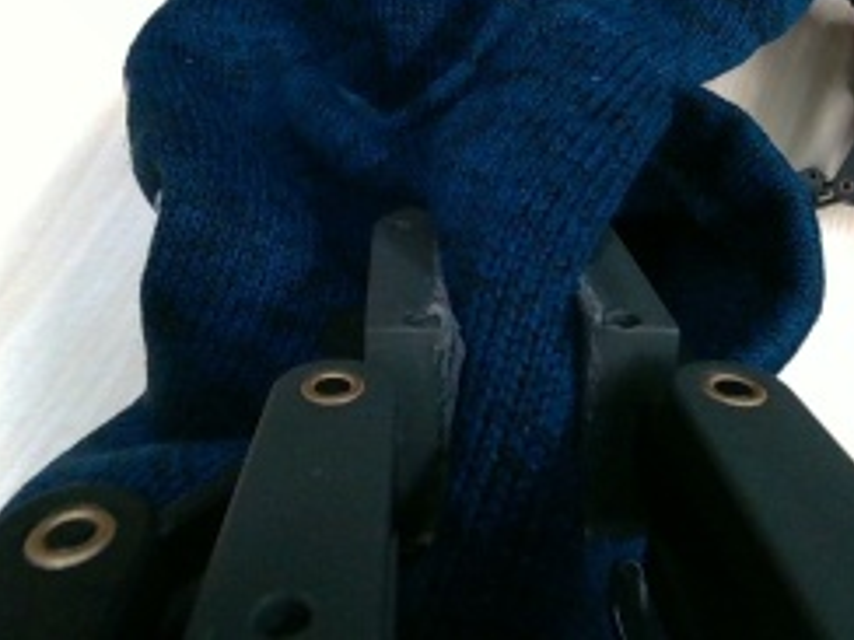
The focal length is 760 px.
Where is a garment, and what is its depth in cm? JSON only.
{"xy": [467, 29], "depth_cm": 12.5}
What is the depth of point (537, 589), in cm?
8.0
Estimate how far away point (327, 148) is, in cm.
12.4
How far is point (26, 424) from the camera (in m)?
0.25
